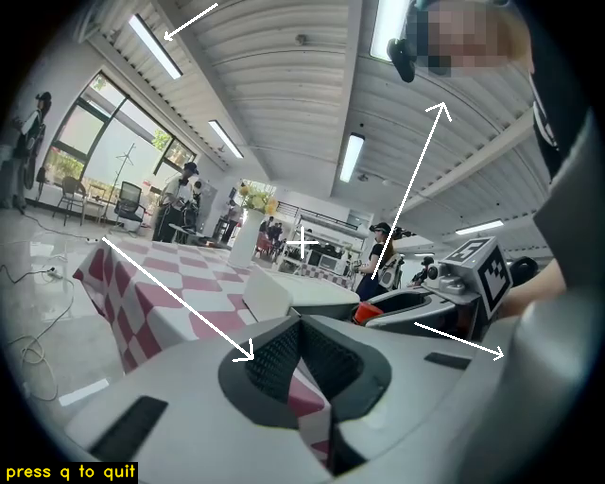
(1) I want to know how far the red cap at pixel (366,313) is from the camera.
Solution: 0.5 ft
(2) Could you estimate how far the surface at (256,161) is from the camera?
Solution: 10.8 ft
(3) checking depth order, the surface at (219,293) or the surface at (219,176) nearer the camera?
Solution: the surface at (219,293)
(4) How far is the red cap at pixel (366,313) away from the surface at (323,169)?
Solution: 11.4 ft
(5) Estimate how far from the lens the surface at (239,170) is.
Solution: 13.9 ft
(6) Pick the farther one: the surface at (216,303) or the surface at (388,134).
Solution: the surface at (388,134)
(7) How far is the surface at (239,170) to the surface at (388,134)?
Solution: 14.3 ft
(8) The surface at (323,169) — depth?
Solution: 10.2 ft
